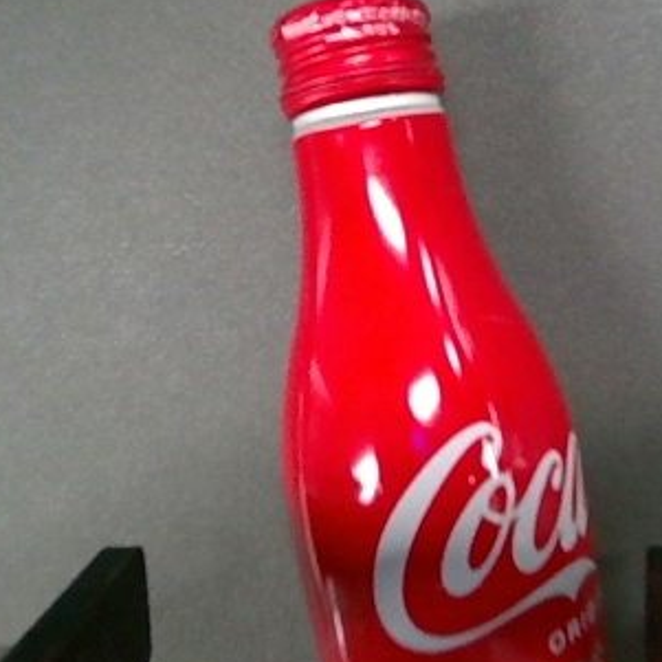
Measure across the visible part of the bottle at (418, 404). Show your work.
Real size ≈ 4.2 cm
Opposite edges: (287, 426), (556, 382)
Size in pixels = √((556 - 287)² + (426 - 382)²) = 273 px
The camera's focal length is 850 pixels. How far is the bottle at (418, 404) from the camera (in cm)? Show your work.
Distance = focal length × real size / size in pixels = 850 × 4.2 / 273 = 13.1 cm
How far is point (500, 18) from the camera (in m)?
0.166
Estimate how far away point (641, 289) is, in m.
0.164
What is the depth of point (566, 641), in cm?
12.8
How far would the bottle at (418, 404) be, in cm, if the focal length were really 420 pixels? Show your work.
Distance = focal length × real size / size in pixels = 420 × 4.2 / 273 = 6.5 cm
